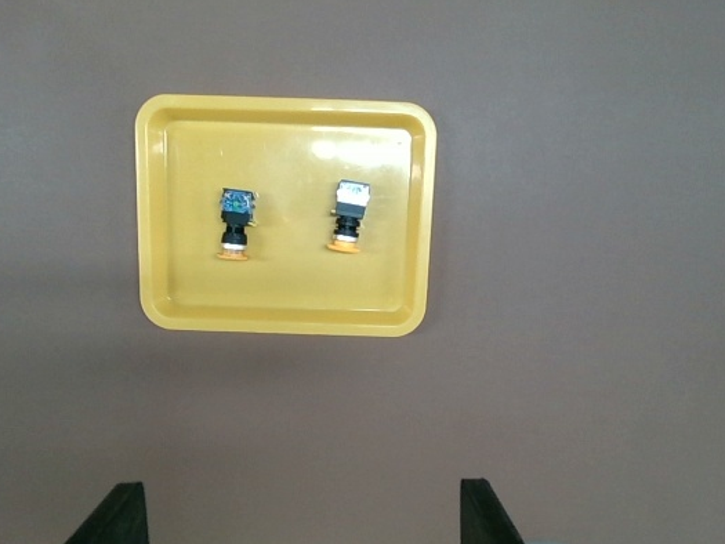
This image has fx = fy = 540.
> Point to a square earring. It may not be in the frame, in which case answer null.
null
